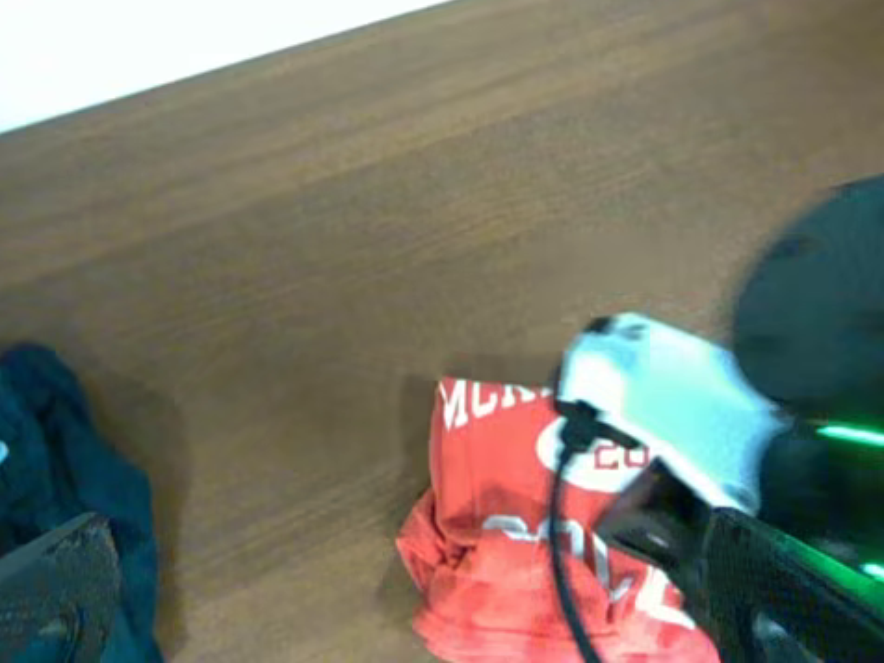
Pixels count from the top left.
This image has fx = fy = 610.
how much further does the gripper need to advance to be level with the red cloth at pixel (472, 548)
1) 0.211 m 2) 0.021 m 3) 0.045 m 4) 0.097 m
1
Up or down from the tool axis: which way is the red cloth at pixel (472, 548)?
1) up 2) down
2
